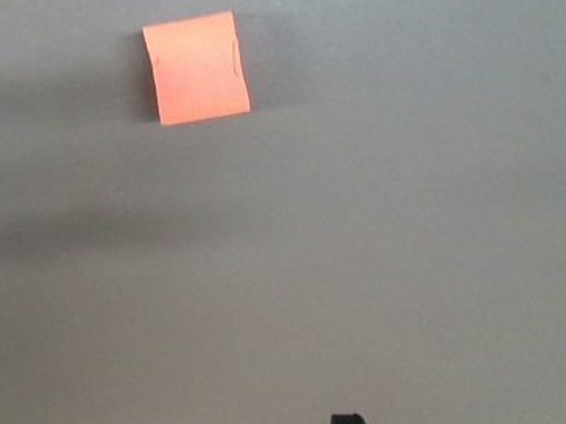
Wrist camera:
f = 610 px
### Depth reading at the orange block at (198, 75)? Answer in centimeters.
around 38.6 centimeters

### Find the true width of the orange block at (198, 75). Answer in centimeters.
around 5.5 centimeters

